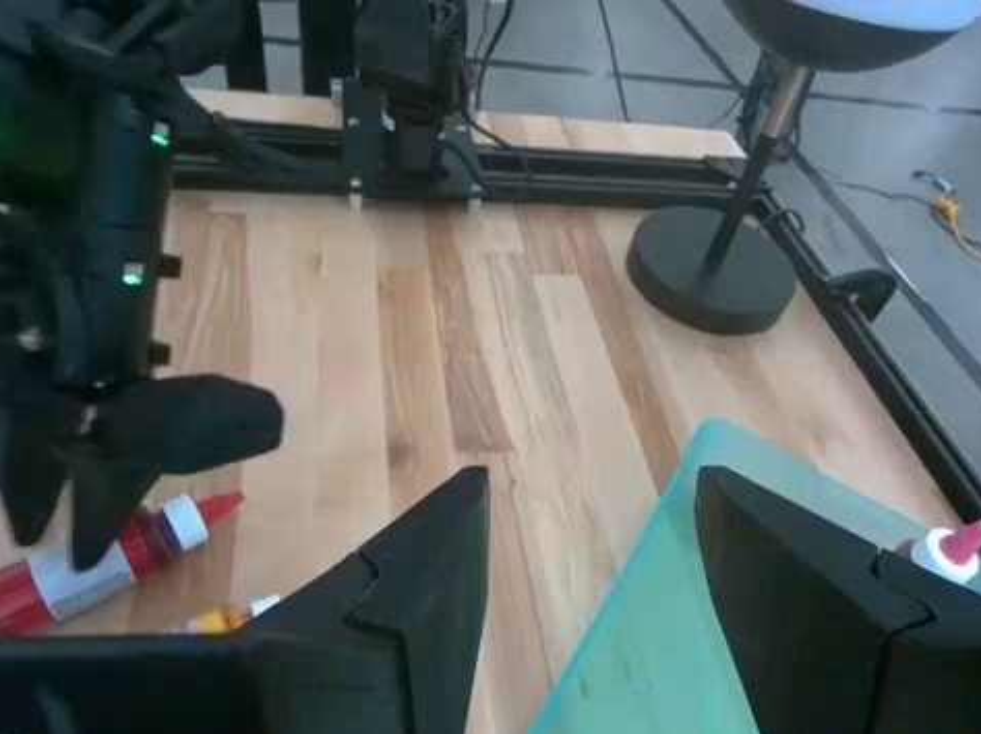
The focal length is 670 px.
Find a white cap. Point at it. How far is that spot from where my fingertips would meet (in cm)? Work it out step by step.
Where the fingertips would meet: pixel (594, 489), depth ≈ 10.9 cm
White cap: pixel (181, 507), depth ≈ 35.4 cm
Ahead = object depth - fingertip depth = 35.4 - 10.9 = 24.5 cm
Right of the fingertips ≈ -19.5 cm
Down from the fingertips ≈ 5.2 cm
Straight-line distance = sqrt(ahead^2 + right^2 + down^2) = sqrt(24.5^2 + (-19.5)^2 + 5.2^2) = 31.7 cm
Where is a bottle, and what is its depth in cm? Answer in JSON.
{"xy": [34, 592], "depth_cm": 30.9}
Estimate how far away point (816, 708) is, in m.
0.071
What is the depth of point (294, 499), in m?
0.400
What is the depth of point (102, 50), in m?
0.236
